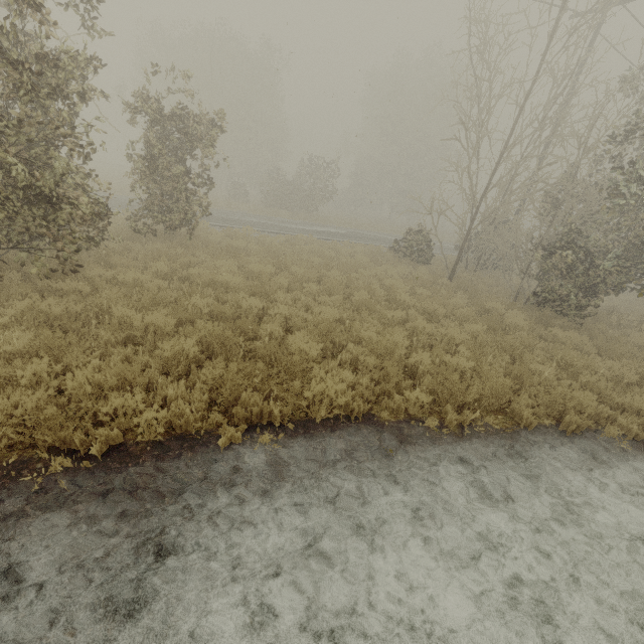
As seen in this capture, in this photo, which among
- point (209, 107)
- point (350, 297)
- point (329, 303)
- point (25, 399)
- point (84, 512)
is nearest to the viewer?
point (84, 512)

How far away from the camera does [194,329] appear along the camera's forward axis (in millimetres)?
5941

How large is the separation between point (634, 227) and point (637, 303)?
9.15 metres

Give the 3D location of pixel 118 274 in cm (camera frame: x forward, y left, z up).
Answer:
(782, 495, 116)

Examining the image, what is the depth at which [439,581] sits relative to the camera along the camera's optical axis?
3307 mm

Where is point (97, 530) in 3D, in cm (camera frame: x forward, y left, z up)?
(309, 216, -200)

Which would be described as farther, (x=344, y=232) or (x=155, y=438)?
(x=344, y=232)

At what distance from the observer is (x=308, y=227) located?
2209 centimetres

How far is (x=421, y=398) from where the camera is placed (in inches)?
207

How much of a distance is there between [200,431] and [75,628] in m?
2.07

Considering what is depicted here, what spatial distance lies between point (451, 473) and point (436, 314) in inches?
230

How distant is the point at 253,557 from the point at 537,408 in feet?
18.6

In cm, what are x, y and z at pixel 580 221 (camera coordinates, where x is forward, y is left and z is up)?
(1128, -904, 351)

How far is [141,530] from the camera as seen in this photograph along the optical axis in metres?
3.15

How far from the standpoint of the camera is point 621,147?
1075cm

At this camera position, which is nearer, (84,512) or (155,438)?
(84,512)

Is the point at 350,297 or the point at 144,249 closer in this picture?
the point at 350,297

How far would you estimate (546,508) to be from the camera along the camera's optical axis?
14.2 ft

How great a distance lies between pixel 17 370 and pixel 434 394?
605 centimetres

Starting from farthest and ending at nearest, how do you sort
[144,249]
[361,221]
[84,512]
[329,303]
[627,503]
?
[361,221] > [144,249] > [329,303] > [627,503] > [84,512]

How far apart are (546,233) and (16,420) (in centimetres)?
1474

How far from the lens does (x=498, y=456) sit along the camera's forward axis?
5.00m

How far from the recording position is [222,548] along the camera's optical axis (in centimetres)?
319
